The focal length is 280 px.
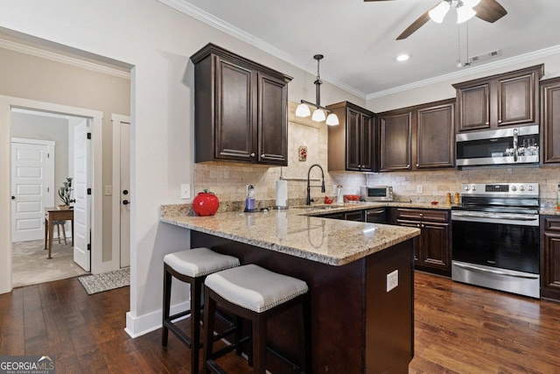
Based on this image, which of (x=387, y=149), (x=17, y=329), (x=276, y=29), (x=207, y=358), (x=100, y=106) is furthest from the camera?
(x=387, y=149)

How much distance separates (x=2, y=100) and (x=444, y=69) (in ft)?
17.7

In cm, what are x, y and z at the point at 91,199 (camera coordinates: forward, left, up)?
(369, 252, -16)

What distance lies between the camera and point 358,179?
4781mm

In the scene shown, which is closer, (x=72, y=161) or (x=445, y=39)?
(x=445, y=39)

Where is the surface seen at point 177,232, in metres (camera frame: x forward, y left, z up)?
(2.39, 0.89, -0.39)

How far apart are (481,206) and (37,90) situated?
5.52 m

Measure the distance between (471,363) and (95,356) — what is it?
8.15ft

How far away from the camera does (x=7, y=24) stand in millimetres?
1684

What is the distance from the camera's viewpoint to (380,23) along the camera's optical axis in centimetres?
275

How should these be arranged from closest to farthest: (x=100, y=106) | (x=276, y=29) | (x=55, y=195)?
(x=276, y=29) → (x=100, y=106) → (x=55, y=195)

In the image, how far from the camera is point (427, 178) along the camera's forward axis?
14.0 ft

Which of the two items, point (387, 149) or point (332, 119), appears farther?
point (387, 149)

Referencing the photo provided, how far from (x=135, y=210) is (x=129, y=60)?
1167mm

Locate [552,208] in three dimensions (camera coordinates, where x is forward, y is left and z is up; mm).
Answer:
(3064, -3022, -243)

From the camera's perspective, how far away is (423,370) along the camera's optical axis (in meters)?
1.74

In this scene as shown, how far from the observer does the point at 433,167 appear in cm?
389

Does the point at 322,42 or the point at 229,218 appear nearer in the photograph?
the point at 229,218

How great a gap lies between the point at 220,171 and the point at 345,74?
2492 mm

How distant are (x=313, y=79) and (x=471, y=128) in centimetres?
212

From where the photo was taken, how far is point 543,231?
9.24 ft

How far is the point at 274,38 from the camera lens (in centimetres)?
310

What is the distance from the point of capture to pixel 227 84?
238 centimetres
